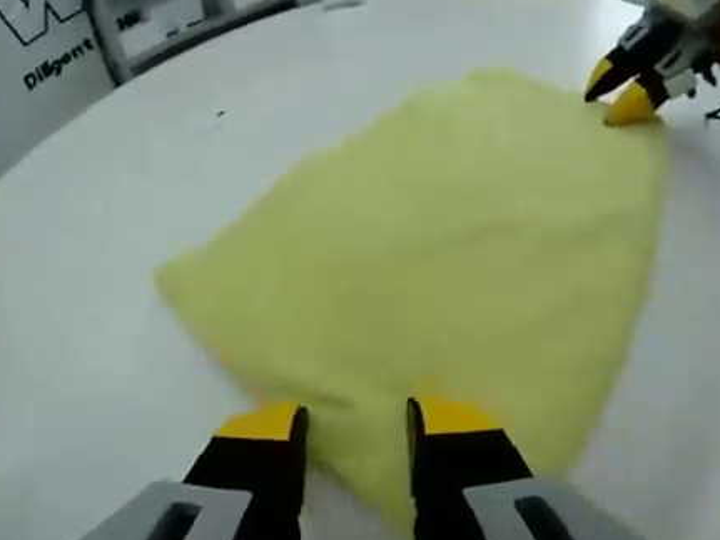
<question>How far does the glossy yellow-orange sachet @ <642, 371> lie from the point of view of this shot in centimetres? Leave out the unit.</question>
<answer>No glossy yellow-orange sachet in view</answer>
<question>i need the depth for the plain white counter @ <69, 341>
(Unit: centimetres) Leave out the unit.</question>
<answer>16.9</answer>
